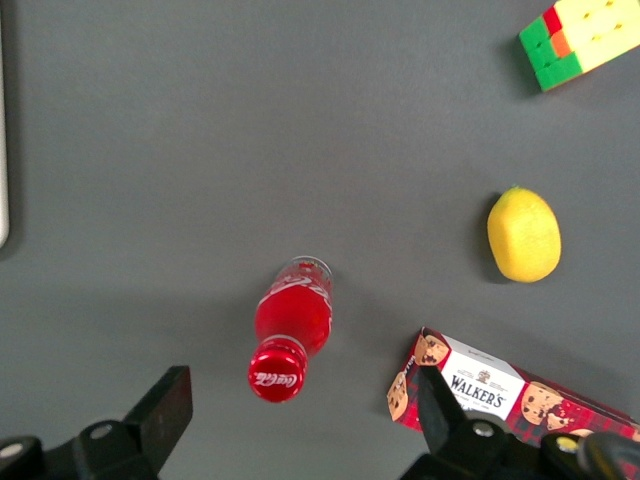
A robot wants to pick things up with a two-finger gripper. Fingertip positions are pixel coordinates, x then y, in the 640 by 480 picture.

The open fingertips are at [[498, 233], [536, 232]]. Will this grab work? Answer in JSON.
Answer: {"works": false, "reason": "too_narrow"}

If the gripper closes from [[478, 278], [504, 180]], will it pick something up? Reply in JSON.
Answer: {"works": false, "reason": "slips"}

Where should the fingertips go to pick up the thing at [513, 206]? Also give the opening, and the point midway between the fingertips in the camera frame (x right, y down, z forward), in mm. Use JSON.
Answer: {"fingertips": [[501, 282], [531, 186]], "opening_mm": 89, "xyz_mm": [172, -4, 344]}

